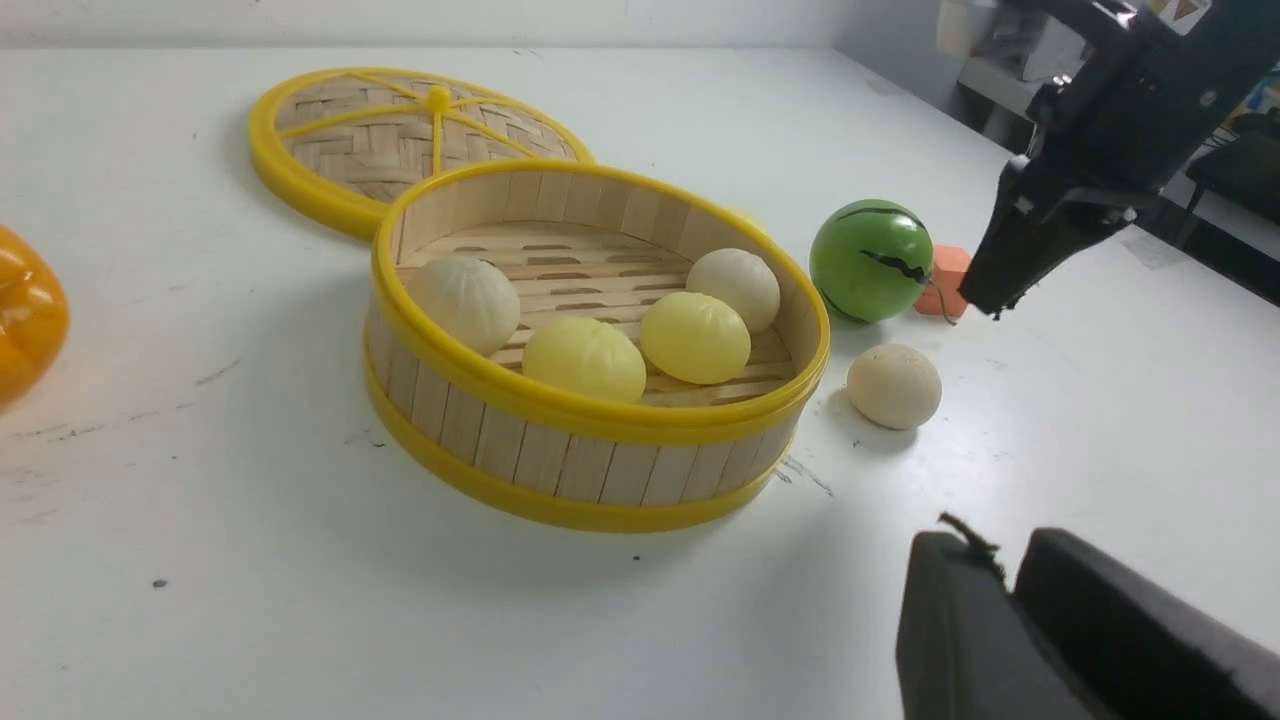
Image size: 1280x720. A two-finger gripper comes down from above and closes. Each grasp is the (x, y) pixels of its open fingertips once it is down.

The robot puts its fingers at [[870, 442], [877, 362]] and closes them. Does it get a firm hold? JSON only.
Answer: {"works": true}

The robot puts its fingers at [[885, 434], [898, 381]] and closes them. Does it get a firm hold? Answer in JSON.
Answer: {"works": true}

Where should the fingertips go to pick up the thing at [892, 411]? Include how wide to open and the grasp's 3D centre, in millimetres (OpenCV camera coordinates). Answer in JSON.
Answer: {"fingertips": [[813, 379], [960, 420]], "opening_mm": 87, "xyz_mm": [136, 16, 508]}

